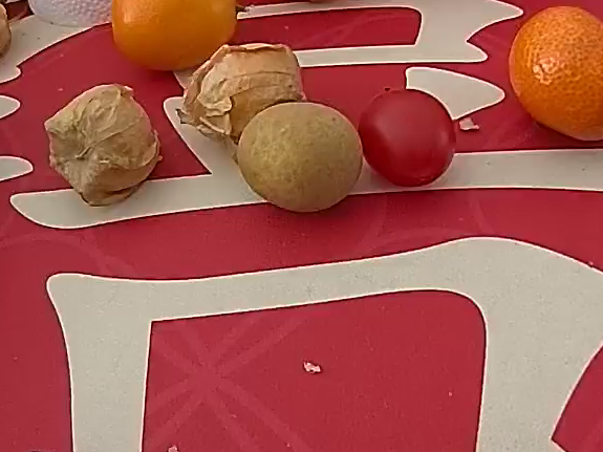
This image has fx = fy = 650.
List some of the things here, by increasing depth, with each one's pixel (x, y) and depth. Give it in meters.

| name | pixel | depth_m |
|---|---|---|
| dried husk physalis | [103, 142] | 0.137 |
| red cherry tomato | [408, 136] | 0.142 |
| dried husk physalis | [236, 83] | 0.144 |

